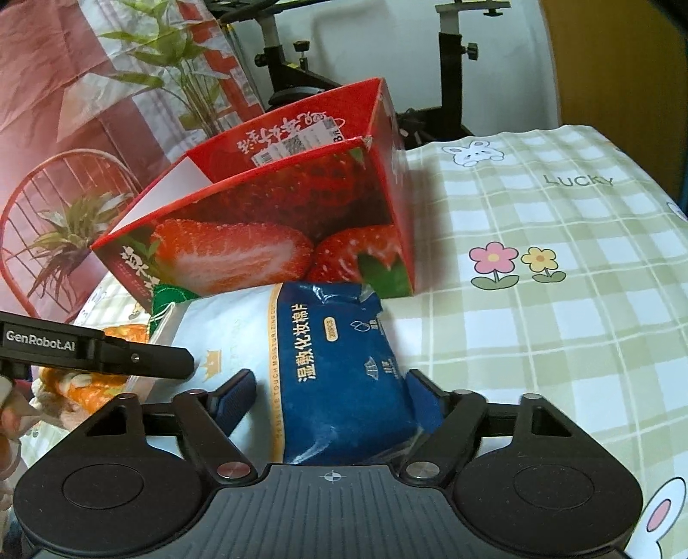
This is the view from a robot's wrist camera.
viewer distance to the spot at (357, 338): 161 mm
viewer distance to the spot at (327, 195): 187 mm
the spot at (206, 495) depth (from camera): 49 mm
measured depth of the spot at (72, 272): 558 mm
